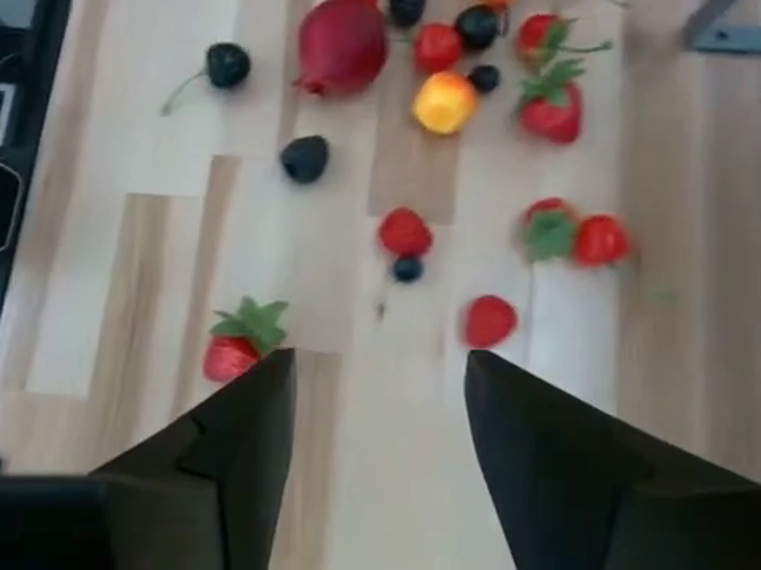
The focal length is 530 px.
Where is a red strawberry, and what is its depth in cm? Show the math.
Location: (405, 235)
Endpoints: (386, 216), (423, 253)
Apparent size = √((423 - 386)² + (253 - 216)²) = 52 px
True size ≈ 2.7 cm
Distance = focal length × true size / apparent size = 530 × 2.7 / 52 = 27.5 cm
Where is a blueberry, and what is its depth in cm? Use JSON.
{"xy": [408, 267], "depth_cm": 26.5}
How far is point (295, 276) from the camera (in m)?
0.273
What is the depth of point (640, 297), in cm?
26.9
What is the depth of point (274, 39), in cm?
29.7
